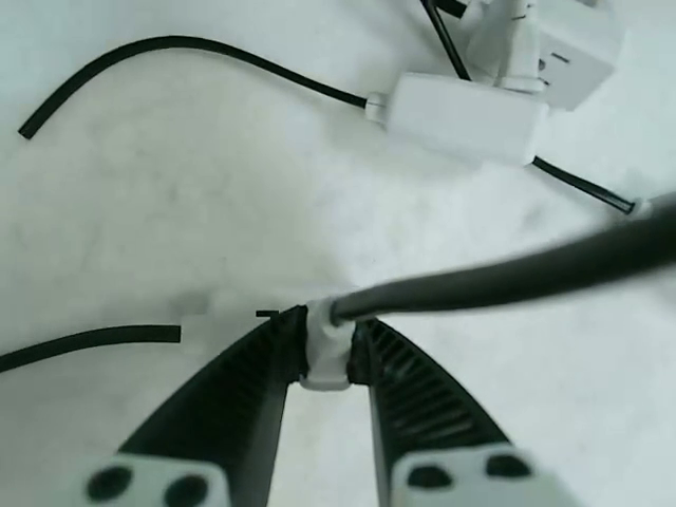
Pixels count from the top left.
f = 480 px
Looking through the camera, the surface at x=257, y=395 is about 10 centimeters away.
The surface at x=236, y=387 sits 10 centimeters from the camera.
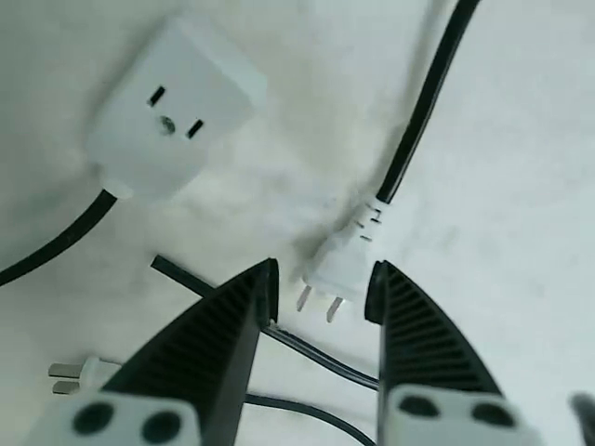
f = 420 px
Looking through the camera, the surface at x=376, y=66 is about 12 centimeters away.
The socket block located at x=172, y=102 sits 13 centimeters from the camera.
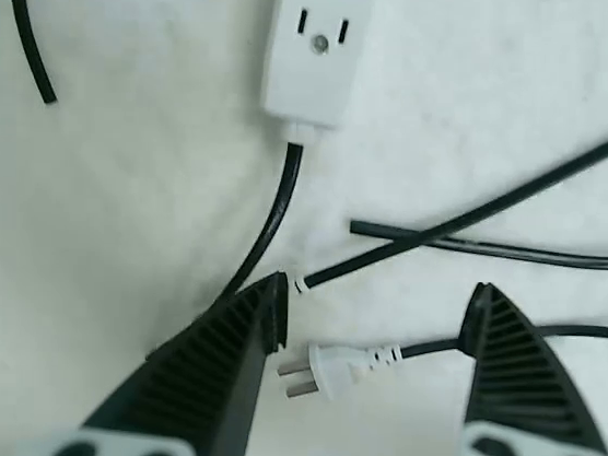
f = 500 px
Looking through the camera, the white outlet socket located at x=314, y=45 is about 15 centimeters away.
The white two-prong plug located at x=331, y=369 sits 22 centimeters from the camera.
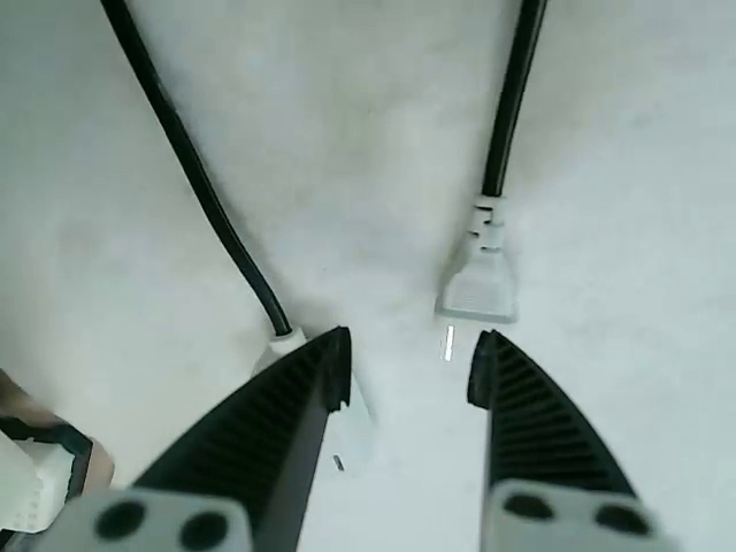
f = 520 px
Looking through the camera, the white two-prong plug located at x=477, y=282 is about 16 centimeters away.
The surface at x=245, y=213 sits 16 centimeters from the camera.
